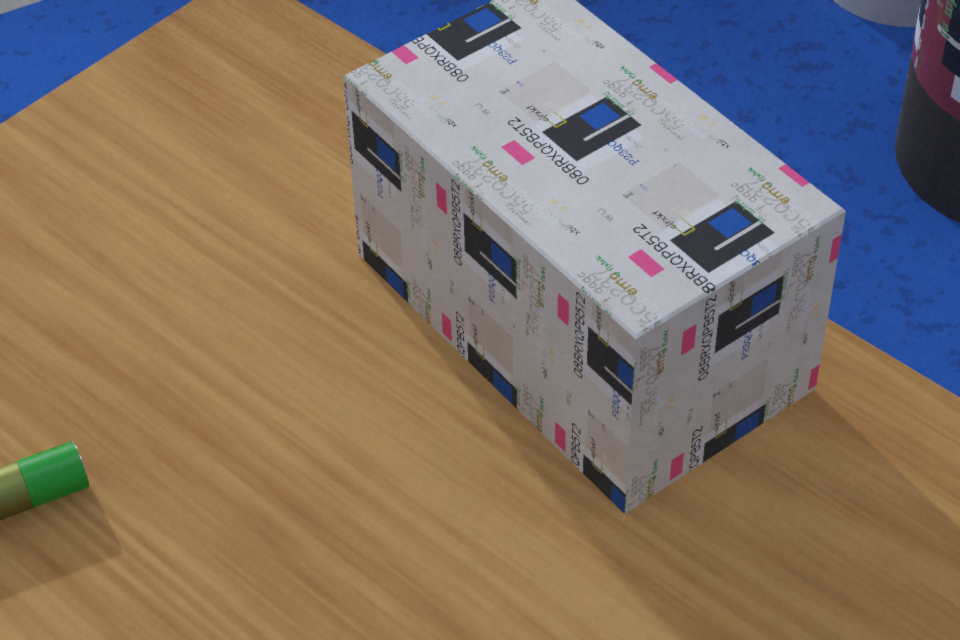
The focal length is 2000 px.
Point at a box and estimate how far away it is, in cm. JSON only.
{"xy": [591, 238], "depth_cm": 53.3}
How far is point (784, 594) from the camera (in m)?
0.548
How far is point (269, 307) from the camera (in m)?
0.622
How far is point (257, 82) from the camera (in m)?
0.693
